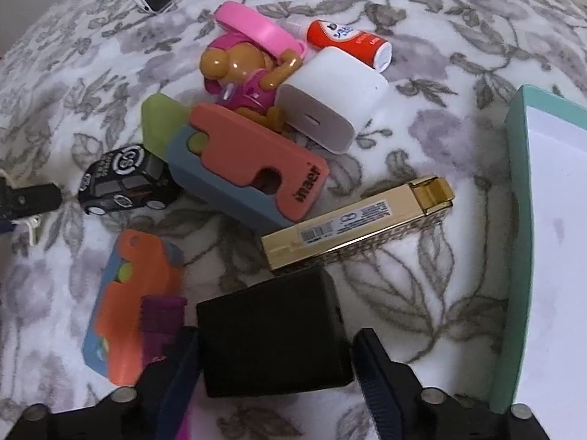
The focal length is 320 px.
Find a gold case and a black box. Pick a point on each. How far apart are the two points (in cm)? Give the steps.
Gold case: pixel (352, 225), depth ~ 11.9 cm
Black box: pixel (274, 332), depth ~ 10.5 cm
Gap across the image ~ 4.7 cm
Depth gap = 11.9 - 10.5 = 1.4 cm
Straight-line distance = sqrt(gap across the image**2 + depth gap**2) = sqrt(4.7**2 + 1.4**2) = 4.9 cm
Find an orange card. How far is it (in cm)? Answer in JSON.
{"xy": [134, 298], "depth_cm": 12.8}
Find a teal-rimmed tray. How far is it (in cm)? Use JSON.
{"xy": [519, 246], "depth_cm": 10.7}
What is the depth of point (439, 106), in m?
0.150
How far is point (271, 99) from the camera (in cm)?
14.9
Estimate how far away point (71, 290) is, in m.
0.162
